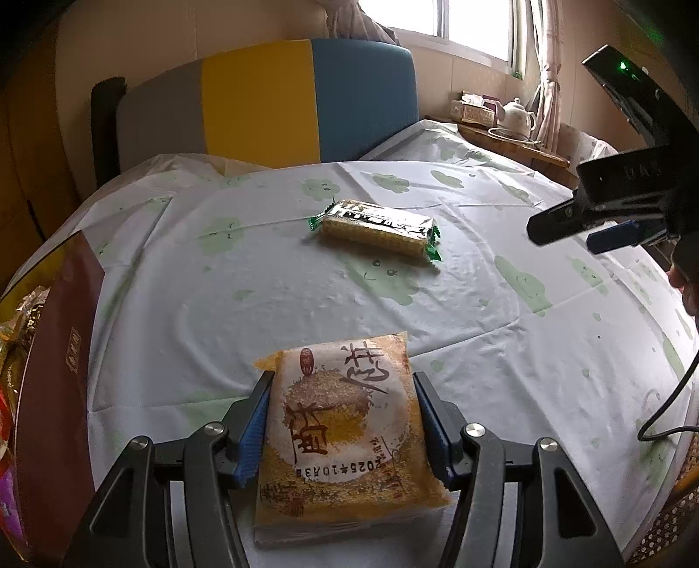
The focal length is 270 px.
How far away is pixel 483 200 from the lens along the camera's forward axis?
29.7cm

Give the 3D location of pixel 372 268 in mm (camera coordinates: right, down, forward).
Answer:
(21, -26, 189)

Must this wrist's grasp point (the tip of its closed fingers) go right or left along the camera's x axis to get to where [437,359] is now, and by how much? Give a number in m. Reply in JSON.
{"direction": "right", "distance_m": 0.049}

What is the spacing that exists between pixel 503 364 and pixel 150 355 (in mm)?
203

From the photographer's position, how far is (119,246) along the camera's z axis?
0.22 meters

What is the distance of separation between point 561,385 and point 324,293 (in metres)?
0.16

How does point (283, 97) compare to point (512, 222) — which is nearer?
point (512, 222)

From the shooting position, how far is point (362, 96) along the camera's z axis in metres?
0.69

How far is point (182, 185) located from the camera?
0.47 m

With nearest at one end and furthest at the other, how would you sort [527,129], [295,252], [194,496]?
1. [194,496]
2. [295,252]
3. [527,129]

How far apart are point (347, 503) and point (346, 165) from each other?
390 mm

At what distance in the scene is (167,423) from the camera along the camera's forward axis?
99 mm

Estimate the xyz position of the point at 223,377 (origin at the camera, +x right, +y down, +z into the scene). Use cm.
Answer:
(-5.9, 3.6, 12.1)

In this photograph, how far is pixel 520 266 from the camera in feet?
0.65

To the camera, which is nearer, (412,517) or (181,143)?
(412,517)

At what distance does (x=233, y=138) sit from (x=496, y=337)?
89.4 centimetres

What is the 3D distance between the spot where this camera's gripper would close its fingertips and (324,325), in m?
0.03

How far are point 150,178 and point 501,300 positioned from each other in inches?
25.71

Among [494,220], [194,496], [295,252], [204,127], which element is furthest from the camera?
[204,127]

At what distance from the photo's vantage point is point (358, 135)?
2.530ft

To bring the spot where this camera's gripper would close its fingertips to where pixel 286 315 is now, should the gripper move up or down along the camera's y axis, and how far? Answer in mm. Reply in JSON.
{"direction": "up", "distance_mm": 28}

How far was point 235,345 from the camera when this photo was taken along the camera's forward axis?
136mm

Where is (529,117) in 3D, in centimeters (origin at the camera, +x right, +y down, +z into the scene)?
(77.6, -77.7, 70.3)

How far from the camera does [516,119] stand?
27.79 inches

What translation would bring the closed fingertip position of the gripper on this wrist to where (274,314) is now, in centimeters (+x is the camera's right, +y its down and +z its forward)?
(-4.0, -2.9, 2.3)

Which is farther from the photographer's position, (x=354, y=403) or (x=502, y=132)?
(x=502, y=132)

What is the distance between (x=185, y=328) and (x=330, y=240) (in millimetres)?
129
